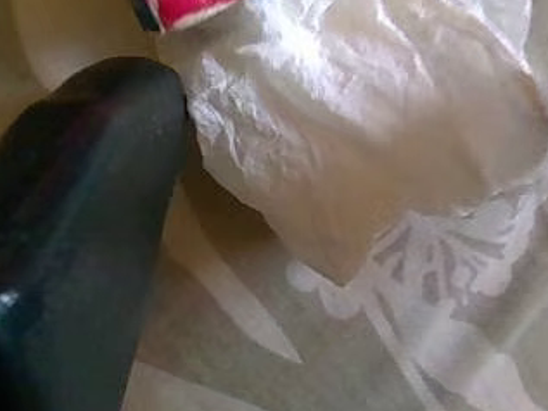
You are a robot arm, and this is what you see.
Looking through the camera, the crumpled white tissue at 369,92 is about 3.8 in away.
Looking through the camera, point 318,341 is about 4.7 in away.
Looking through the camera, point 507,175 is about 4.2 in away.
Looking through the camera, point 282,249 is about 4.5 in away.
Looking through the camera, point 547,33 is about 5.1 in away.
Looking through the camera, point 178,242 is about 4.3 in away.
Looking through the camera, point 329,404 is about 4.8 in away.
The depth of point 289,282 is 4.5 in.
